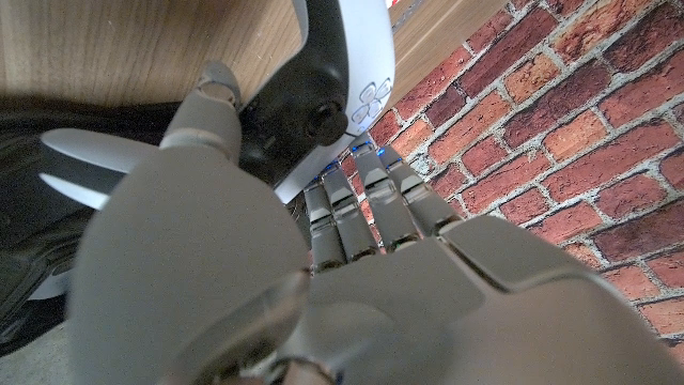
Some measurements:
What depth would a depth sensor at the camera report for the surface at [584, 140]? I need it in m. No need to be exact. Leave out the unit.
0.46

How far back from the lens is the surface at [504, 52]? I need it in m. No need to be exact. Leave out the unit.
0.50

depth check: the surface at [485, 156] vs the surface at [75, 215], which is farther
surface at [485, 156]

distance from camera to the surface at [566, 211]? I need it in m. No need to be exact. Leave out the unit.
0.50

